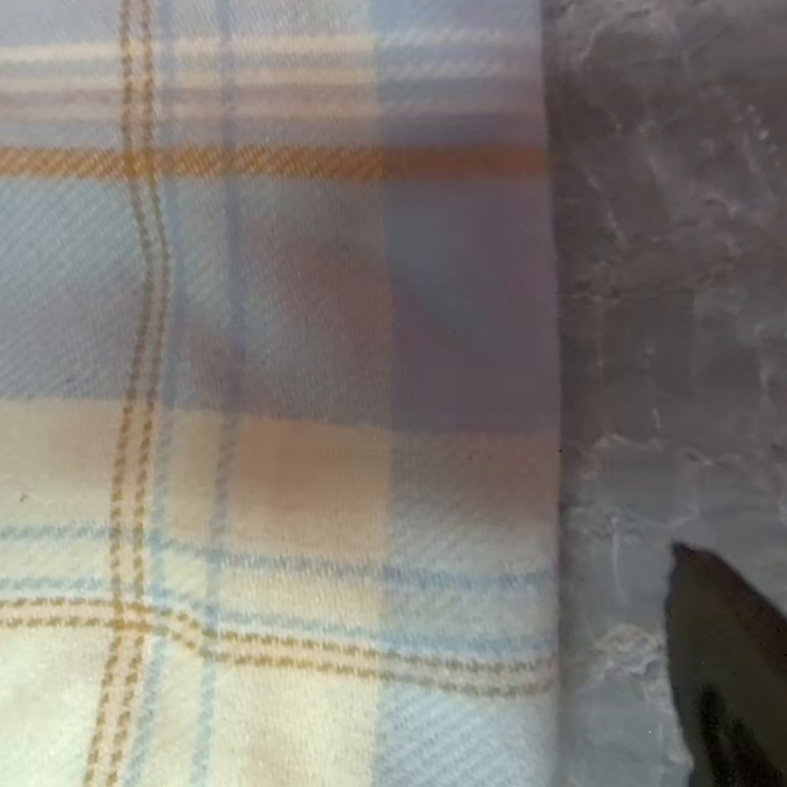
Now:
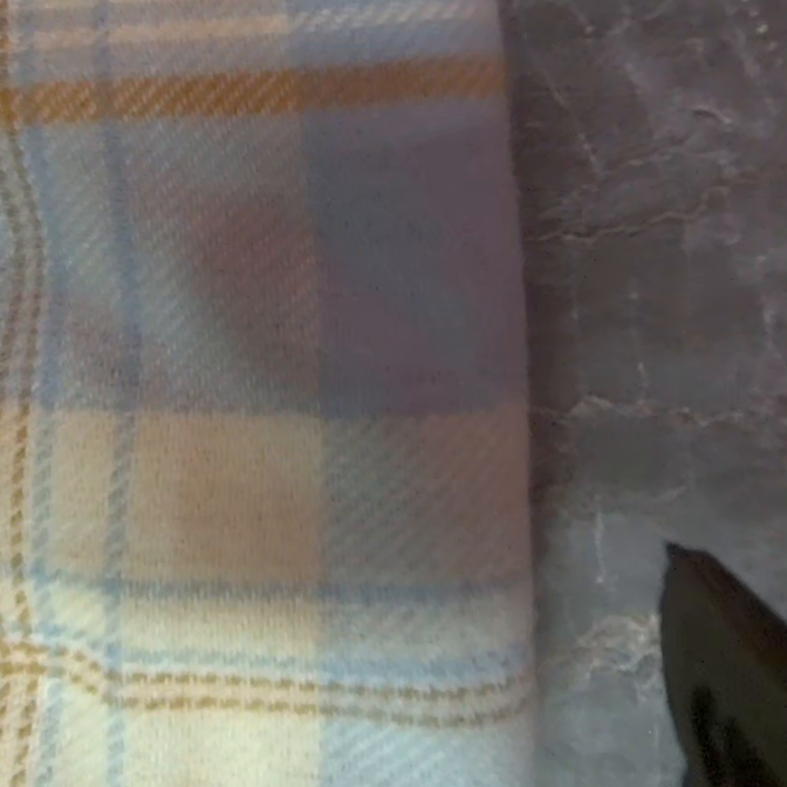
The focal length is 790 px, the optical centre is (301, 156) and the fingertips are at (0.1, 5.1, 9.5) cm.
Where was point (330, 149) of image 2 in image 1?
[407, 211]
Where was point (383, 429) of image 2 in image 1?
[441, 441]
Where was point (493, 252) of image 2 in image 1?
[536, 303]
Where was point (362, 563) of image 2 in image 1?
[419, 553]
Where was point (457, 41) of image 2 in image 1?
[513, 131]
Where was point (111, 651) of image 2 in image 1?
[210, 612]
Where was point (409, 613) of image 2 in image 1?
[456, 596]
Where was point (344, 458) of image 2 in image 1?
[409, 464]
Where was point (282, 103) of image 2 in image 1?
[370, 172]
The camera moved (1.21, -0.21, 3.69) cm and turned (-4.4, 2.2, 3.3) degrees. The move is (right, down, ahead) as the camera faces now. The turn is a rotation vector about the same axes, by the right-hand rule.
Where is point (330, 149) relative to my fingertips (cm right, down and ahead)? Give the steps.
In image 1: (407, 211)
Lens distortion: small
Corrected for the turn = (407, 211) rotated by (4.4, -2.2, -3.3) degrees = (377, 145)
Disparity in x = 377 − 330 = 47 px
Pixels from centre = 377 − 301 = 76 px
Depth = (focal length × move right − pixels from centre × move ahead) ÷ disparity = (790 × 1.21 − 76 × 3.69) ÷ 47 = (955.9 − 280.44) ÷ 47 = 675.46 ÷ 47 = 14.4 cm
Right of the camera = (x − centre x) × depth ÷ focal length = (330 − 301) × 14.4 ÷ 790 = 0.5 cm
Down from the camera = (y − centre y) × depth ÷ focal length = (149 − 156) × 14.4 ÷ 790 = -0.1 cm
Offset = (right, down, depth) − fingertips = (0.5, -0.1, 14.4) − (0.1, 5.1, 9.5) = (0.4, -5.2, 4.9) cm
Would closing now pinch that exact spot? no
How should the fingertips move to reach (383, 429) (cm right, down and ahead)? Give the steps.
In image 1: (441, 441)
Lens distortion: small
Corrected for the turn = (441, 441) rotated by (4.4, -2.2, -3.3) degrees = (421, 365)
Disparity in y = 365 − 429 = -64 px
Pixels from centre = 365 − 156 = 209 px
Depth = (focal length × move down − pixels from centre × move ahead) ÷ disparity = (790 × (-0.21) − 209 × 3.69) ÷ (-64) = (-165.9 − 771.21) ÷ (-64) = -937.11 ÷ (-64) = 14.6 cm
Right of the camera ≈ 1.5 cm
Down from the camera ≈ 4.7 cm
Offset = (right, down, depth) − fingertips = (1.5, 4.7, 14.6) − (0.1, 5.1, 9.5) = (1.4, -0.4, 5.1) cm
Would closing now pinch that exact spot? no
